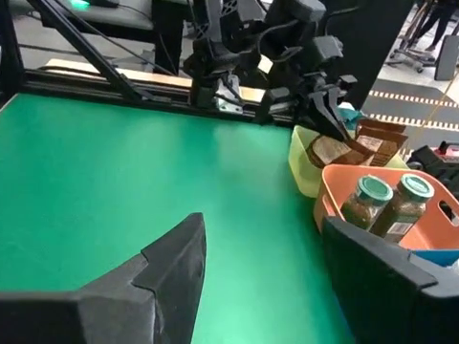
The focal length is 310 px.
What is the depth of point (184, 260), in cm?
7.8
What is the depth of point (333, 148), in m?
0.491
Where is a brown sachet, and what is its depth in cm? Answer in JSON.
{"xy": [329, 151], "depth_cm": 49.2}
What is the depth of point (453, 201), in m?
0.457
